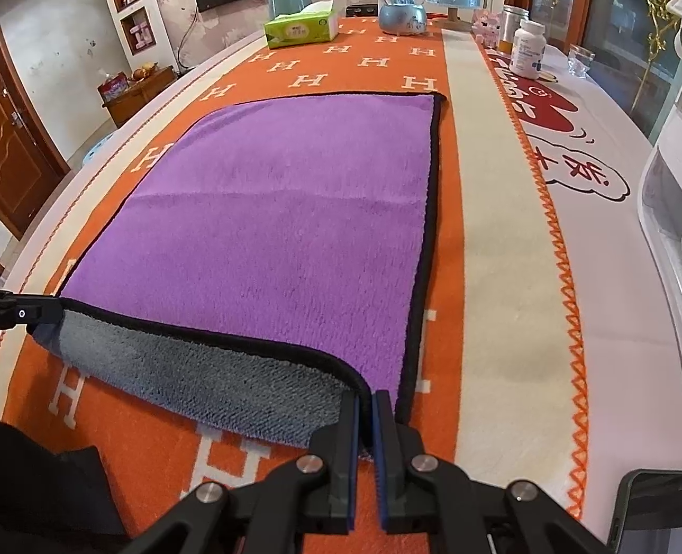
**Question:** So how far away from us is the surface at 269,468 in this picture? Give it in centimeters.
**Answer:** 13.0

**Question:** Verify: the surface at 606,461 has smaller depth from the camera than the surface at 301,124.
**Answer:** Yes

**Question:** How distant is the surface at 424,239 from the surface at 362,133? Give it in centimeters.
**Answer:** 13.6

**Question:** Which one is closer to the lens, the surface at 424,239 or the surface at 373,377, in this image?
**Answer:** surface at 373,377

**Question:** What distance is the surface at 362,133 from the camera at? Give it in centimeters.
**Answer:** 27.0

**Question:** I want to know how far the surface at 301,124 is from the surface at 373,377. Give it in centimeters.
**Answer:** 25.2

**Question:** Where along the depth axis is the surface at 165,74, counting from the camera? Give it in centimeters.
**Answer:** 185.3

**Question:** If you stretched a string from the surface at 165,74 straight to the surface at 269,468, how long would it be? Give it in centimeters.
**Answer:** 273.4

